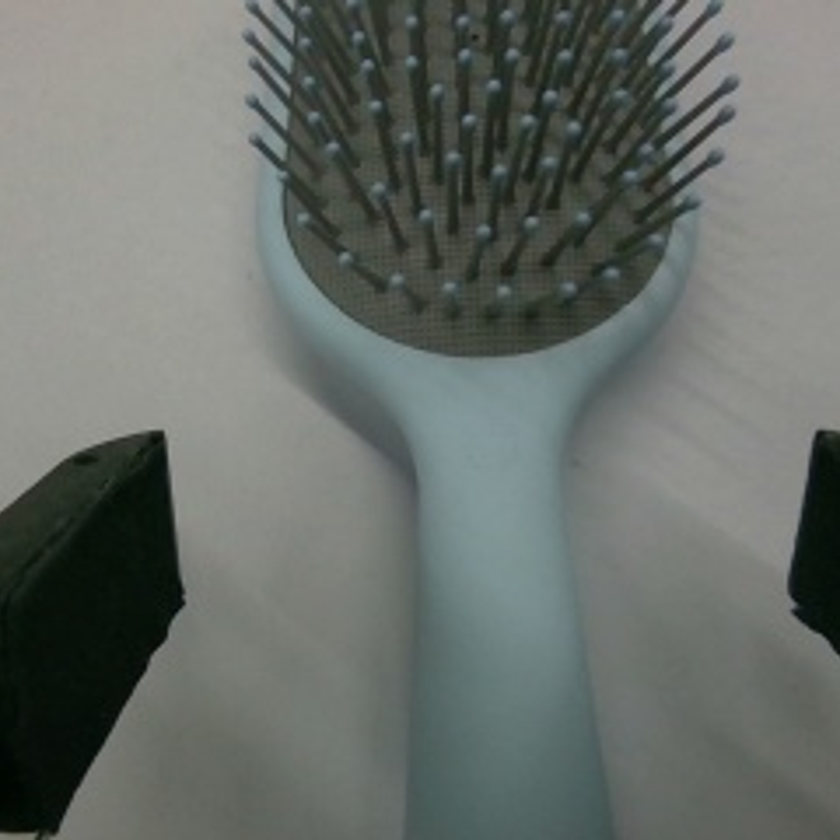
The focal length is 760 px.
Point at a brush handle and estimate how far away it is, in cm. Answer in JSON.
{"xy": [505, 743], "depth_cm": 11.2}
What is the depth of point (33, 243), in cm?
16.8
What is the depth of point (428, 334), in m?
0.132
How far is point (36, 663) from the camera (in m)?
0.065
